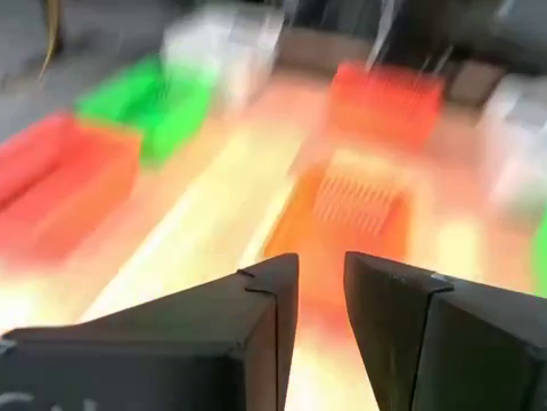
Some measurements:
Q1. Check whether the width of the orange basket at (385,98) is under 300 millimeters.
(A) Yes
(B) No
A1. (A) Yes

Q2. Checking: how far is the orange basket at (385,98) from my camera right now?
(A) 1056 millimeters
(B) 599 millimeters
A2. (B) 599 millimeters

Q3. Report the depth value at the green basket at (154,98).
(A) 533 millimeters
(B) 264 millimeters
(C) 375 millimeters
A3. (A) 533 millimeters

Q4. How far is the green basket at (154,98) to the orange basket at (385,98)?
(A) 226 millimeters
(B) 359 millimeters
A4. (B) 359 millimeters

